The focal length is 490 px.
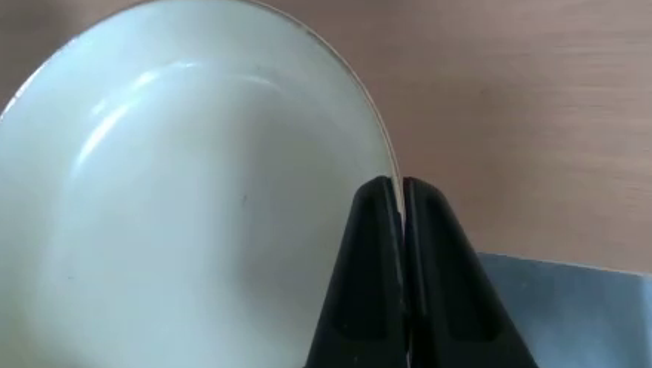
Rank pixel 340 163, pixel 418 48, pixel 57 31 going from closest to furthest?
pixel 340 163
pixel 418 48
pixel 57 31

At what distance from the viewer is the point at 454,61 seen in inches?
8.98

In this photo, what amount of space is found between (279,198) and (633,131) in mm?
149

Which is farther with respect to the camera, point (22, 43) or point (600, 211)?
point (22, 43)

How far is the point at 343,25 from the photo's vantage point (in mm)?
254

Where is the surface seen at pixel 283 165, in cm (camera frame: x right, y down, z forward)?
(-1.5, -0.7, 18.3)

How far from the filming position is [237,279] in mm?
187

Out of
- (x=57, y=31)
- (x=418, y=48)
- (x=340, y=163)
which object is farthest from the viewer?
(x=57, y=31)

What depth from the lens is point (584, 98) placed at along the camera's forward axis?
0.204 m

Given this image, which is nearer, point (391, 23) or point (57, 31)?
point (391, 23)

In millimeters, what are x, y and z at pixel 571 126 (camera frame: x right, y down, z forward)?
(107, -25, 206)

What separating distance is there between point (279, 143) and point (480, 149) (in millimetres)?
98

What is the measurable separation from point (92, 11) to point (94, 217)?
20.4cm

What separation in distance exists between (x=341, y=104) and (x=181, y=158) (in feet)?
0.237

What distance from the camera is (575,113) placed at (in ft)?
0.673

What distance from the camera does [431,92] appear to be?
0.233 m

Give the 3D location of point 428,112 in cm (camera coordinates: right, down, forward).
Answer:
(5.0, -3.5, 23.4)

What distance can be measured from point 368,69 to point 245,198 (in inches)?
3.98

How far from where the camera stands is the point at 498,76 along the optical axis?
0.220 metres

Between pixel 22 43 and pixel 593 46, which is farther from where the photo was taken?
pixel 22 43

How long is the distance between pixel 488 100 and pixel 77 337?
19.8cm

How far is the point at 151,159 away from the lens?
0.200 m

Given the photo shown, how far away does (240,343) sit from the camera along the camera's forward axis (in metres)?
0.179
